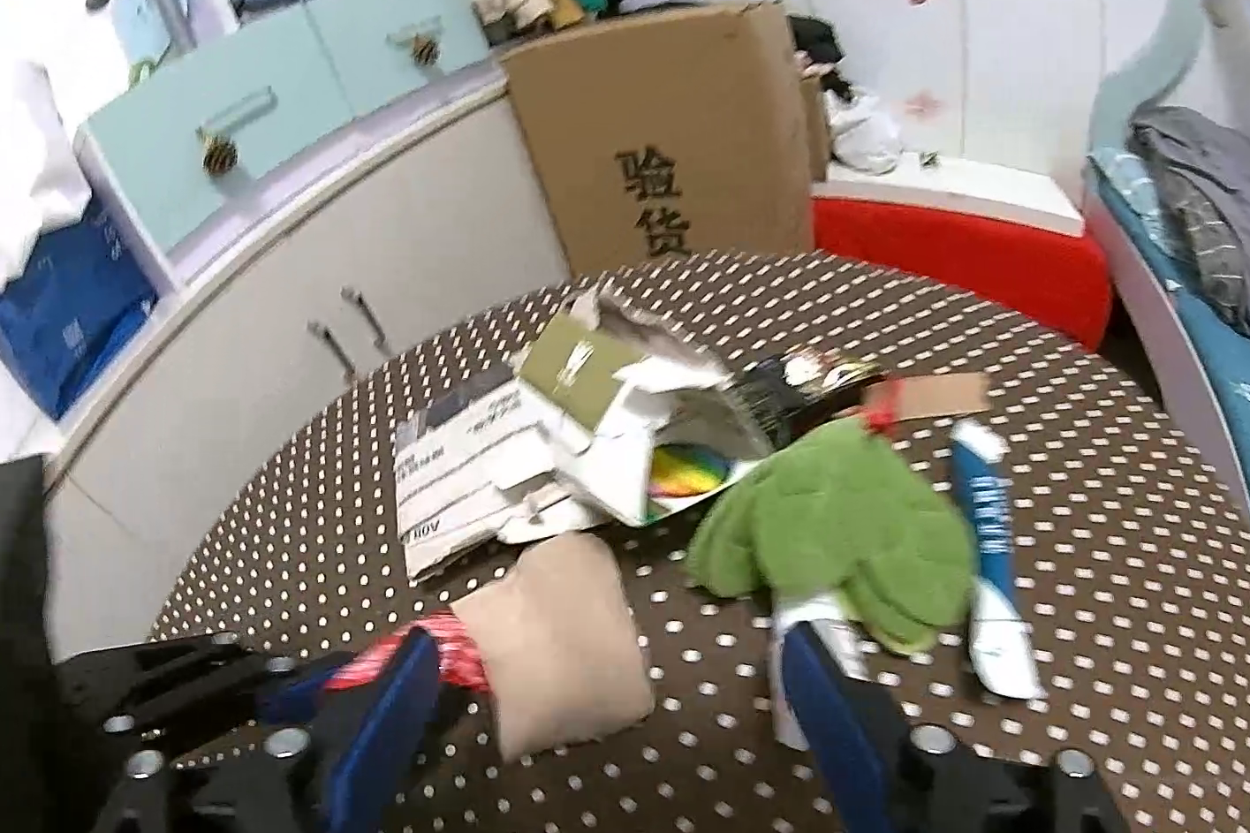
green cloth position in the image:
x=848, y=535
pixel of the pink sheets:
Not in frame.
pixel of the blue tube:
x=991, y=544
